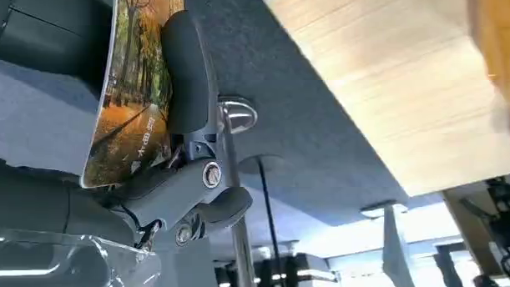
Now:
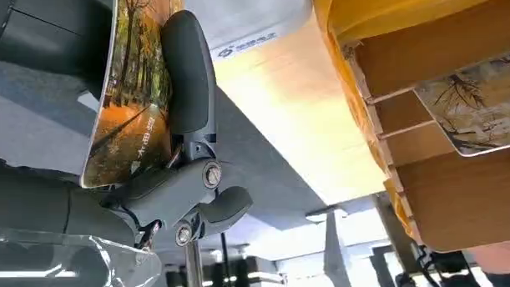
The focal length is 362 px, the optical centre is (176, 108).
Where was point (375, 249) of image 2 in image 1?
[439, 247]
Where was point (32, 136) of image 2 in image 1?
[75, 131]
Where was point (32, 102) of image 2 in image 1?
[74, 97]
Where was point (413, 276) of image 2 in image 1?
[495, 279]
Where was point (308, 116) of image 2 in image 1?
[405, 79]
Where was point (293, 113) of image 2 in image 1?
[386, 74]
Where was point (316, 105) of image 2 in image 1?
[419, 62]
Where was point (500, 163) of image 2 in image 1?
out of view
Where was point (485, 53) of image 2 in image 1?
out of view
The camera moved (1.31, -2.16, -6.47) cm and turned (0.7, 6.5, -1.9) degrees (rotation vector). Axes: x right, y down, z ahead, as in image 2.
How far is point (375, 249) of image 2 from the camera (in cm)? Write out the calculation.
In image 1: (439, 247)
Lens distortion: small
Without the rotation = (439, 247) rotated by (-0.7, -6.5, 1.9) degrees = (377, 250)
Shift in x = 377 - 375 = 2 px, too small to triangulate
Depth by eye ≈ 476.6 cm
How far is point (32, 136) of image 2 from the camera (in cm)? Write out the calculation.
In image 1: (75, 131)
Lens distortion: small
Without the rotation = (75, 131) rotated by (-0.7, -6.5, 1.9) degrees = (28, 132)
Shift in x = 28 - 32 = -4 px, too small to triangulate
Depth by eye ≈ 176.5 cm
